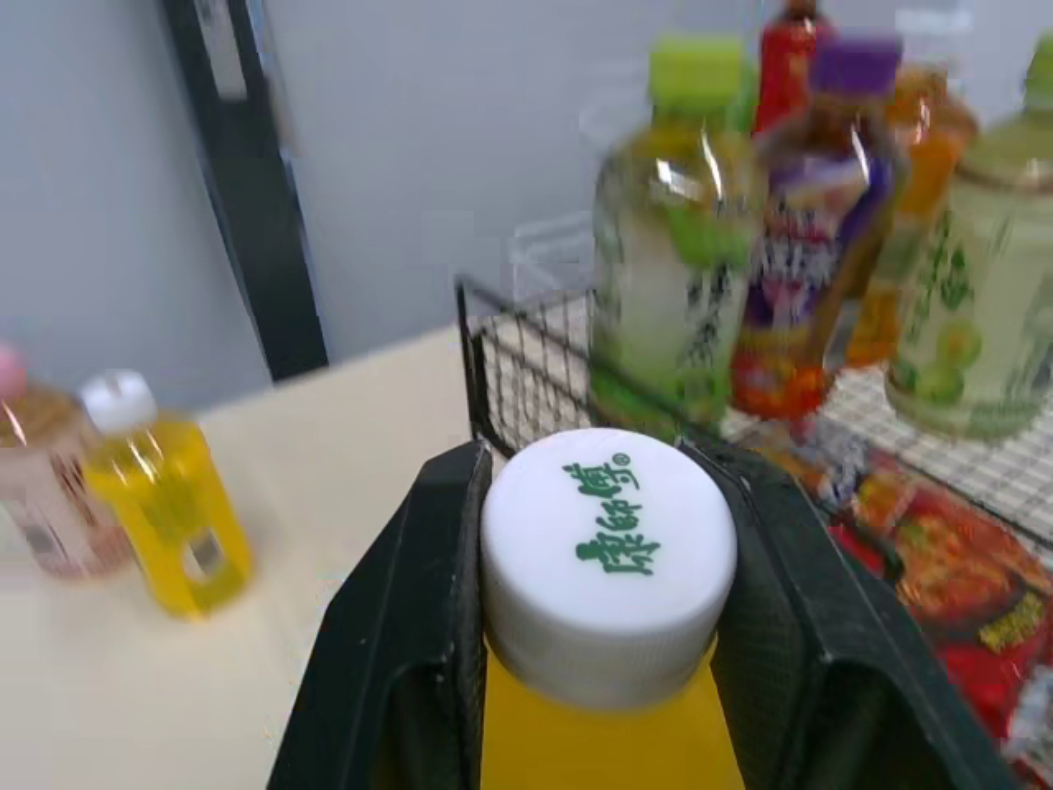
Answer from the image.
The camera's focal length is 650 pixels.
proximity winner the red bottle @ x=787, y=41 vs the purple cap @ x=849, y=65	the purple cap
